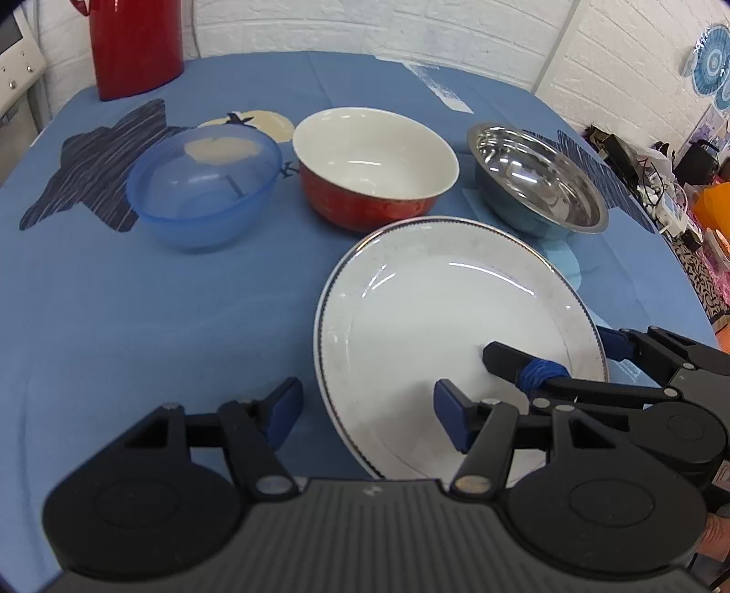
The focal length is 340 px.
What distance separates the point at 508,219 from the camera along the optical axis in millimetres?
259

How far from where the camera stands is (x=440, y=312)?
20.1 cm

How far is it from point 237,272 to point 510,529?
19.4 centimetres

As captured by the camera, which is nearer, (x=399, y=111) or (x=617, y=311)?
(x=617, y=311)

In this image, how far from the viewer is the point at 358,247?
7.20 inches

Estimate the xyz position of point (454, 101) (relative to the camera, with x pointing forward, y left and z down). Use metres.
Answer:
(0.414, -0.109, -0.288)

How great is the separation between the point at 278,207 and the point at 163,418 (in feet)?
0.599

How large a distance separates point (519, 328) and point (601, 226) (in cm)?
13.1

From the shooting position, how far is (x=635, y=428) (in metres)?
0.091

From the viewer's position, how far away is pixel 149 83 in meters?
0.302

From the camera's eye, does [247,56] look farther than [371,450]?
Yes

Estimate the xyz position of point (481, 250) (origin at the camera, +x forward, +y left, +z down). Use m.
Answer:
(0.218, -0.069, -0.036)

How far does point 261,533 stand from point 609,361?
27.1cm

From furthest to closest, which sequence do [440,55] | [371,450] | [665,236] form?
[665,236] → [440,55] → [371,450]

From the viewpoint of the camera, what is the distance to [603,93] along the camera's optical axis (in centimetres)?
59.6

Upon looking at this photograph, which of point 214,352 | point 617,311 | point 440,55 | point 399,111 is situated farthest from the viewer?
point 440,55

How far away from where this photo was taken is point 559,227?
22.6 cm

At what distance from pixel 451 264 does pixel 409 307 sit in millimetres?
44

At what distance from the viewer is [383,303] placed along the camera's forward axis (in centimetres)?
19.3

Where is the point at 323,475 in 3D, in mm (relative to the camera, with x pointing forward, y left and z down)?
(147, 26, 82)

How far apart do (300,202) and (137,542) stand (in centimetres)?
23.2

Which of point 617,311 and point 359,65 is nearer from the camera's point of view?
point 617,311

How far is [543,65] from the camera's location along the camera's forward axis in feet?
1.734
